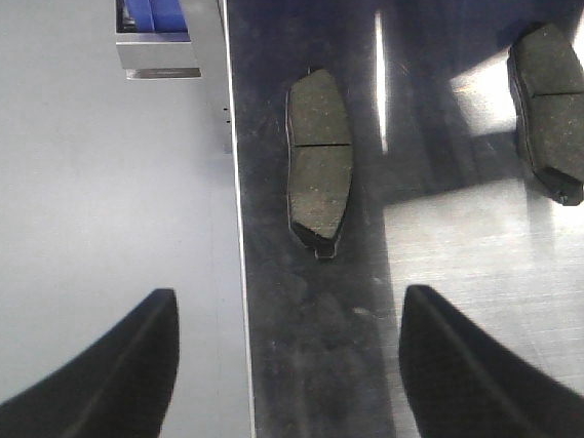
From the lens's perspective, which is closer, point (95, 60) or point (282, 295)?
point (282, 295)

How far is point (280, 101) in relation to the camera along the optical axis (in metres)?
0.297

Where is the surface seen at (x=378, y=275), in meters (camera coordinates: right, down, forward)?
(0.045, 0.030, 0.267)

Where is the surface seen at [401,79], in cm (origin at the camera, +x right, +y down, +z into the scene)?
(6.6, -8.4, 30.1)

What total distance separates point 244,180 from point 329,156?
49 millimetres

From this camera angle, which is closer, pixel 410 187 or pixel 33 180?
pixel 410 187

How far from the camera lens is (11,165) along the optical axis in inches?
45.63

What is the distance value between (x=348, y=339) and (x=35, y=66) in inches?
49.09

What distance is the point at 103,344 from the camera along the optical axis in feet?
0.304

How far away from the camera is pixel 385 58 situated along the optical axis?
1.003 feet

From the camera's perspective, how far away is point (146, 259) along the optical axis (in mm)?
1064

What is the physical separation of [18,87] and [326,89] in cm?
118.6

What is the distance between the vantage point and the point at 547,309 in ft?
0.865

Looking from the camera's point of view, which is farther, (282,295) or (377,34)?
(377,34)

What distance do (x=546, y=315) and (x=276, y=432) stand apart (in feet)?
0.486

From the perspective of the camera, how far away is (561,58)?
0.295 metres

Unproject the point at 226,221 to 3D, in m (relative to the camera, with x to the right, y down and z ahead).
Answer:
(-0.136, 0.005, 1.047)

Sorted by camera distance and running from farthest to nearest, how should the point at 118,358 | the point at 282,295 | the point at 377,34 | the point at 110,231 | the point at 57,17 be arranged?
the point at 57,17 → the point at 110,231 → the point at 377,34 → the point at 282,295 → the point at 118,358

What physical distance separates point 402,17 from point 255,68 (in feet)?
0.327

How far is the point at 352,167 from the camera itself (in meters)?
0.272

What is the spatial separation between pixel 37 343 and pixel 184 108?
568 mm

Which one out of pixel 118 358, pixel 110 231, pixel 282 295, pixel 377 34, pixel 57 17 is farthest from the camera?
pixel 57 17

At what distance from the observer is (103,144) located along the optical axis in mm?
1158
